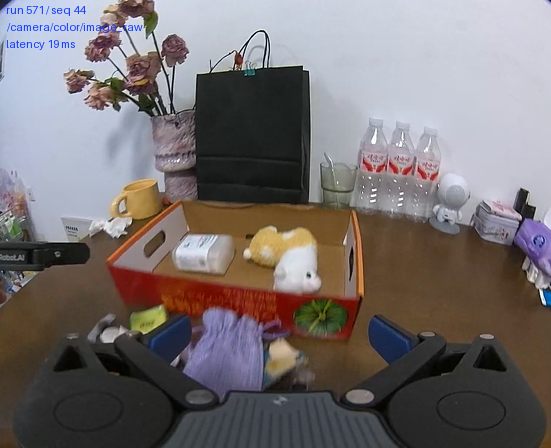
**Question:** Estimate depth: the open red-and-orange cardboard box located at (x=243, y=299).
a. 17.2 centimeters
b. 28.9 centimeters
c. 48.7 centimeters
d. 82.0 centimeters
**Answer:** b.

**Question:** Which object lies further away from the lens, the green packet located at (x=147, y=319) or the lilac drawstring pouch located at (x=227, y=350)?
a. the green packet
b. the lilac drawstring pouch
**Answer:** a.

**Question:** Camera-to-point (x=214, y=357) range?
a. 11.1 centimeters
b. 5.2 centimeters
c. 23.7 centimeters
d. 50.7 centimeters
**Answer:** c.

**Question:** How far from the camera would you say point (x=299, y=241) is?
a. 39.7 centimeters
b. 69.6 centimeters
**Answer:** a.

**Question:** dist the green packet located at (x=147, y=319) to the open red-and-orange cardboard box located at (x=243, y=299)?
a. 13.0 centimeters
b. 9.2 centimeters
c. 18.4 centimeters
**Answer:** a.

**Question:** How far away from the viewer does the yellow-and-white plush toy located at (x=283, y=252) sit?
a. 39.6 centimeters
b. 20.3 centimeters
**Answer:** a.

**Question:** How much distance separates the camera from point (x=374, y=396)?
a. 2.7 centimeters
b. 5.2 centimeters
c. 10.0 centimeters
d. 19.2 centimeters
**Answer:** b.

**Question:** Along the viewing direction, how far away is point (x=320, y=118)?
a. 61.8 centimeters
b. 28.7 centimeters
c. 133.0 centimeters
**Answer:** a.

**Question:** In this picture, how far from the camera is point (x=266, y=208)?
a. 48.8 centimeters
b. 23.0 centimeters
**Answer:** a.

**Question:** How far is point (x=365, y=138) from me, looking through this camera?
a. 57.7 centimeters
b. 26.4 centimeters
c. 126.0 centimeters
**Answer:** a.

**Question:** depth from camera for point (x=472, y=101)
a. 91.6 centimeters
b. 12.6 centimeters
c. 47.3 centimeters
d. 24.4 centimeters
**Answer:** c.

